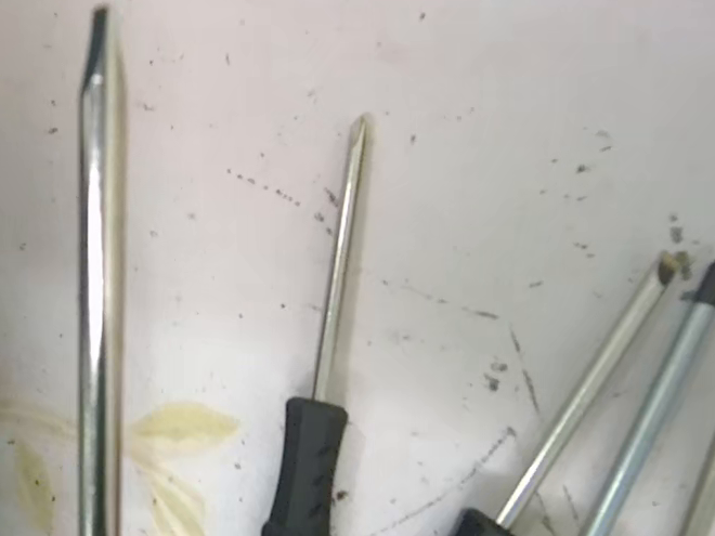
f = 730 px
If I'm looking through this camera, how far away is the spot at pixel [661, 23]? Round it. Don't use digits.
Nine inches

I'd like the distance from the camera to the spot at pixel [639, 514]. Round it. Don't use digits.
Eight inches

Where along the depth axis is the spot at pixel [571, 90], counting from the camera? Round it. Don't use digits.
Nine inches

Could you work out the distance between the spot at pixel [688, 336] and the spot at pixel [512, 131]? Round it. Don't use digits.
Two inches

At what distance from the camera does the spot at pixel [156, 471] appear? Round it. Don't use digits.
Eight inches

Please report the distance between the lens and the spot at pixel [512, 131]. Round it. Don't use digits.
Nine inches

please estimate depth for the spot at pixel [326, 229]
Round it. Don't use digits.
Eight inches

